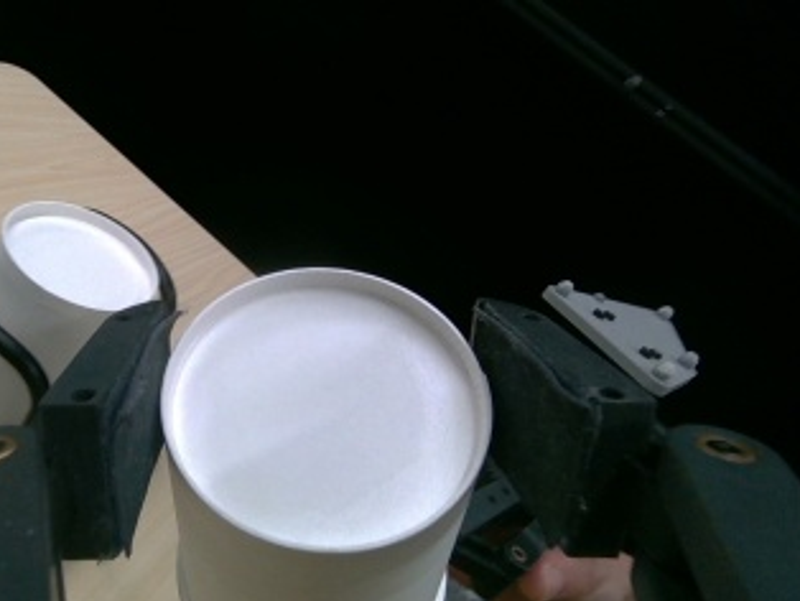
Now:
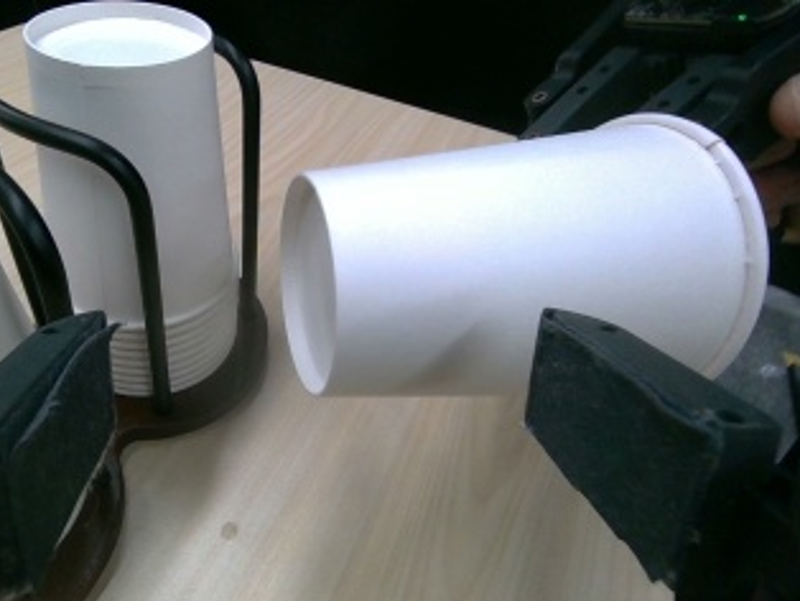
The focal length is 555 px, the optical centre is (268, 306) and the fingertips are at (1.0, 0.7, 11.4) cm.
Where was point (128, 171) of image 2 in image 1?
[38, 382]
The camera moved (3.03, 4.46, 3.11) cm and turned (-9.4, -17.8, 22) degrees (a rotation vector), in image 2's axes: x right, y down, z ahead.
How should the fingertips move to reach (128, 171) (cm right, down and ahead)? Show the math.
Same point in image 1: (38, 382)
Lens distortion: small
With the camera's turn undone = (38, 382) rotated by (9.4, 17.8, -22) degrees = (245, 332)
Shift in y = 332 − 171 = 161 px
Pixels from centre = 332 − 306 = 26 px
Depth = (focal length × move down − pixels from centre × move ahead) ÷ shift = (555 × 4.46 − 26 × 3.11) ÷ 161 = (2475.3 − 80.86) ÷ 161 = 2394.44 ÷ 161 = 14.9 cm
Right of the camera = (x − centre x) × depth ÷ focal length = (128 − 268) × 14.9 ÷ 555 = -3.8 cm
Down from the camera = (y − centre y) × depth ÷ focal length = (171 − 306) × 14.9 ÷ 555 = -3.6 cm
From the fingertips = (right, down, depth) − fingertips = (-3.8, -3.6, 14.9) − (1.0, 0.7, 11.4) = (-4.8, -4.3, 3.5) cm
Between the fingers? no
